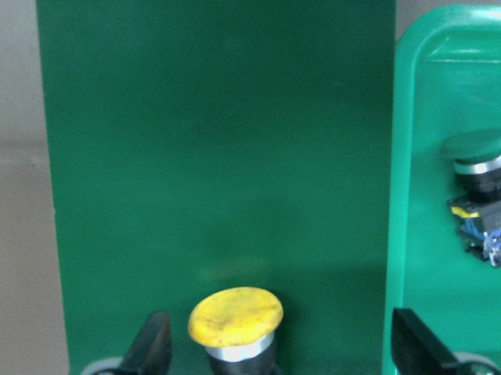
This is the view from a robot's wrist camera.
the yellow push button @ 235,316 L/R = left
